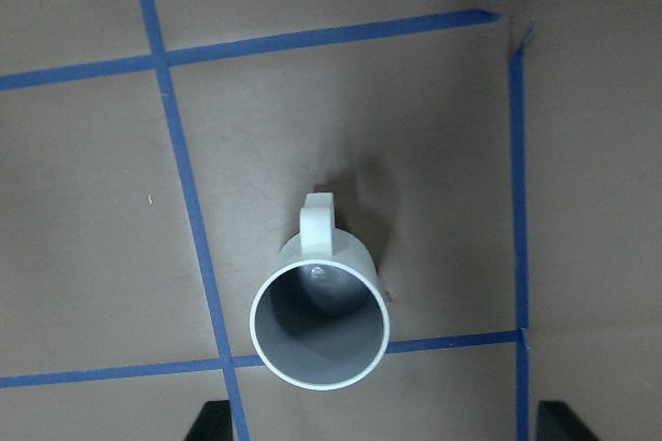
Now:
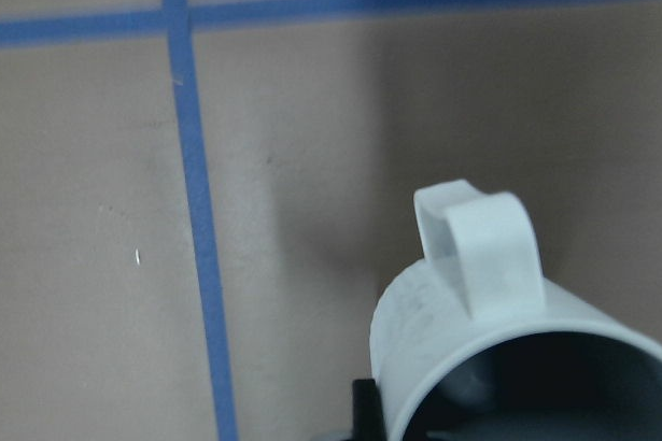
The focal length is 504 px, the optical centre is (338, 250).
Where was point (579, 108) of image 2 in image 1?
[420, 70]
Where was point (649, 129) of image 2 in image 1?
[469, 82]
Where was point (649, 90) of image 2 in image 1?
[466, 56]
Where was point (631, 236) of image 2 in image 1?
[466, 155]
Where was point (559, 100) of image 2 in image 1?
[406, 66]
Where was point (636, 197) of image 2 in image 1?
[466, 128]
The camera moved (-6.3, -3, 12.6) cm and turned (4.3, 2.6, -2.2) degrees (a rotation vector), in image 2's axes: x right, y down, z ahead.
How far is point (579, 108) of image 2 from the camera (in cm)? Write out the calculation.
In image 1: (420, 70)
Lens distortion: small
Corrected for the turn = (420, 70) rotated by (-4.3, -2.6, 2.2) degrees = (401, 115)
Disparity in x = 401 - 579 = -178 px
Pixels from centre = 401 - 338 = 63 px
Depth = (focal length * move right - pixels from centre * move ahead) / disparity = (504 * (-6.3) - 63 * 12.6) / (-178) = (-3175.2 - 793.8) / (-178) = -3969 / (-178) = 22.3 cm
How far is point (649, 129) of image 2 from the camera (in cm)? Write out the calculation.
In image 1: (469, 82)
Lens distortion: small
Corrected for the turn = (469, 82) rotated by (-4.3, -2.6, 2.2) degrees = (448, 129)
Disparity in x = 448 - 649 = -201 px
Pixels from centre = 448 - 338 = 110 px
Depth = (focal length * move right - pixels from centre * move ahead) / disparity = (504 * (-6.3) - 110 * 12.6) / (-201) = (-3175.2 - 1386) / (-201) = -4561.2 / (-201) = 22.7 cm
